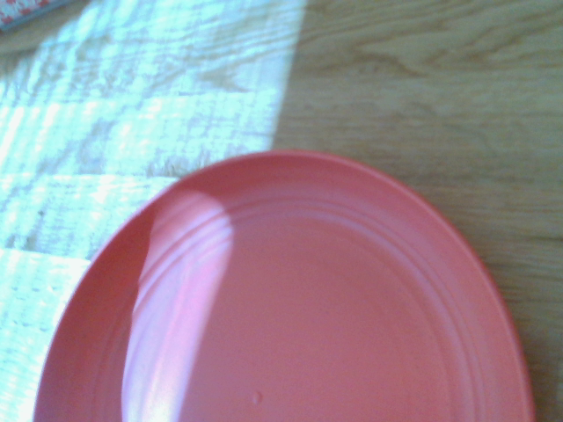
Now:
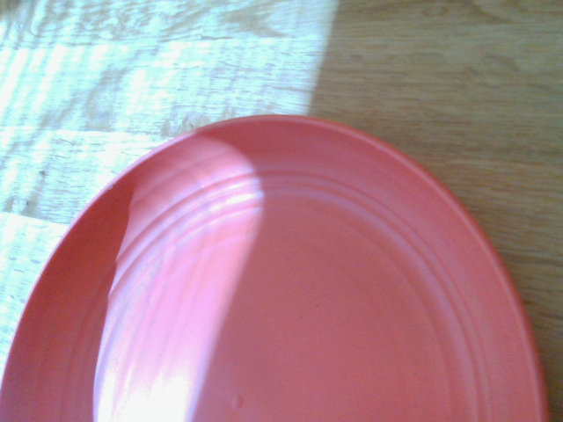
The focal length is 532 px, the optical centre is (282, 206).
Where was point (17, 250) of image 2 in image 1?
[18, 280]
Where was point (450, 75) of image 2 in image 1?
[383, 119]
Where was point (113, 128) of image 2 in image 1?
[104, 172]
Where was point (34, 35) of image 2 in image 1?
[30, 94]
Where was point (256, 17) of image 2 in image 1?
[225, 76]
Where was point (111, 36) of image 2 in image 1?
[100, 94]
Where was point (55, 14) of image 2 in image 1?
[49, 75]
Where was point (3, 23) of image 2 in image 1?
[2, 84]
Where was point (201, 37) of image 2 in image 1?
[179, 93]
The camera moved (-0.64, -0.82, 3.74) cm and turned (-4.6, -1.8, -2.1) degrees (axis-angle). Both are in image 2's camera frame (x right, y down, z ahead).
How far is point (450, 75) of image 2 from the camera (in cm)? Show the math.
Match in image 1: (383, 119)
Lens distortion: small
Corrected for the turn = (383, 119) rotated by (4.6, 1.8, 2.1) degrees = (406, 78)
Disparity in x = 406 − 450 = -44 px
Pixels from centre = 406 − 282 = 124 px
Depth = (focal length × move right − pixels from centre × move ahead) / disparity = (532 × (-0.64) − 124 × 3.74) / (-44) = (-340.48 − 463.76) / (-44) = -804.24 / (-44) = 18.3 cm
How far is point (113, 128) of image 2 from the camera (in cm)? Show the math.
Match in image 1: (104, 172)
Lens distortion: small
Corrected for the turn = (104, 172) rotated by (4.6, 1.8, 2.1) degrees = (123, 123)
Disparity in x = 123 − 113 = 10 px
Pixels from centre = 123 − 282 = -159 px
Depth = (focal length × move right − pixels from centre × move ahead) / disparity = (532 × (-0.64) − (-159) × 3.74) / 10 = (-340.48 − (-594.66)) / 10 = 254.18 / 10 = 25.4 cm
